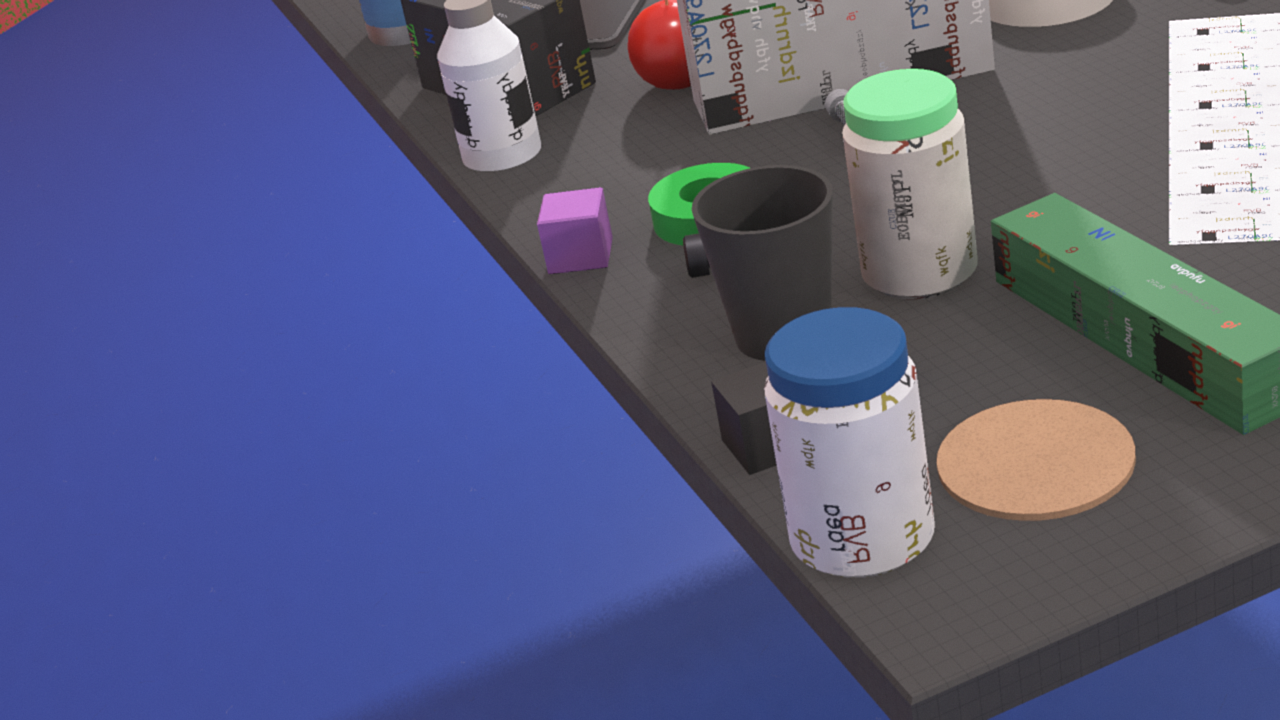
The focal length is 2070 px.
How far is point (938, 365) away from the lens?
3.537ft

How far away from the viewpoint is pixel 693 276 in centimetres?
119.2

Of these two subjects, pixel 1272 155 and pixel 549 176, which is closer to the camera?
pixel 1272 155

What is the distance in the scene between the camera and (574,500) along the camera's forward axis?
2209 millimetres

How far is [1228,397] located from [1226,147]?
0.947 ft

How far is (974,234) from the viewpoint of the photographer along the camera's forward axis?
1.137 m

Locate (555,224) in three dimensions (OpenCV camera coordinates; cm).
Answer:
(-5.0, -8.0, 121.3)

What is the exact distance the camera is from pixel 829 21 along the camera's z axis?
4.354 feet

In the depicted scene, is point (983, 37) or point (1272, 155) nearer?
point (1272, 155)

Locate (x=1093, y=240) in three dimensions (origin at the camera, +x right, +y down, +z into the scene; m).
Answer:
(0.237, -0.062, 1.079)

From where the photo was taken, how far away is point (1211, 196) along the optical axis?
1.176 m

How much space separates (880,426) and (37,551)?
162.0 cm

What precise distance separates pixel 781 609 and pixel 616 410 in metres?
0.426

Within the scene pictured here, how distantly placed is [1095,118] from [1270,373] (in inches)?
13.65

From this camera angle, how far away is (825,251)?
1.082m

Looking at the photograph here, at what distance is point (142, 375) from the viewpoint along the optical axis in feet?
8.530

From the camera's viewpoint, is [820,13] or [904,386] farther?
[820,13]
